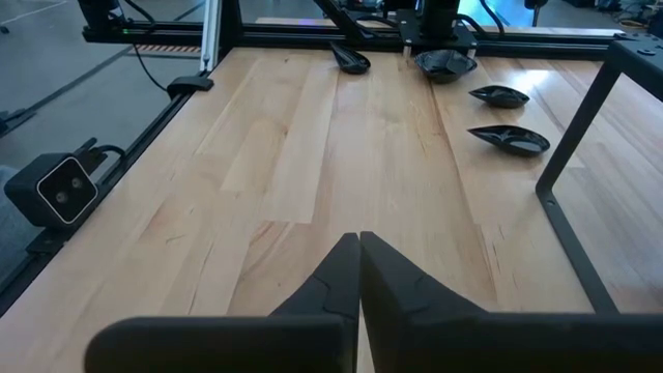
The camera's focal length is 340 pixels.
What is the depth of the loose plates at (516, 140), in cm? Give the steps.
Actual span ≈ 8.0 cm
Endpoints: (473, 128), (547, 149)
Apparent span = √((547 - 473)² + (149 - 128)²) = 77 px
Depth = focal length × actual span / apparent span = 340 × 8.0 / 77 = 35.3 cm
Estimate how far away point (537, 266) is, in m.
0.25
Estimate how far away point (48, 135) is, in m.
1.87
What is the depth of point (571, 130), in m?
0.27
